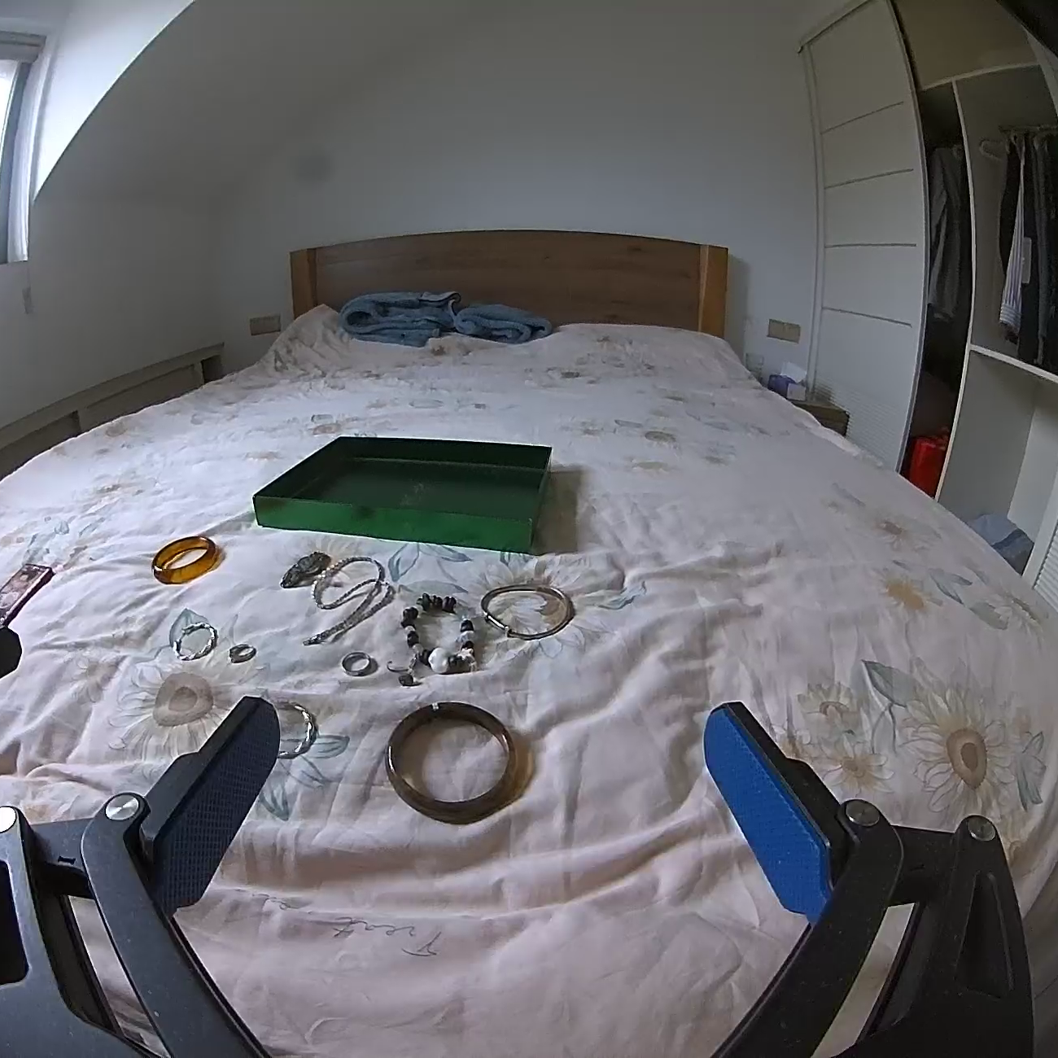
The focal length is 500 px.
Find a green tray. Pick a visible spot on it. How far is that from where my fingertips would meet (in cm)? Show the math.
Where the fingertips would meet: pixel (496, 693), depth ≈ 12.9 cm
Green tray: pixel (392, 521), depth ≈ 47.3 cm
Forward = object depth − fingertip depth = 47.3 − 12.9 = 34.4 cm
Right of the fingertips ≈ -9.7 cm
Down from the fingertips ≈ -6.9 cm
Straight-line distance = √(forward² + right² + down²) = √(34.4² + (-9.7)² + (-6.9)²) = 36.4 cm
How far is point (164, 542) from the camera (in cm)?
48.3
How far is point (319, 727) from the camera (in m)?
0.28
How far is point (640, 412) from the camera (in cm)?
92.7
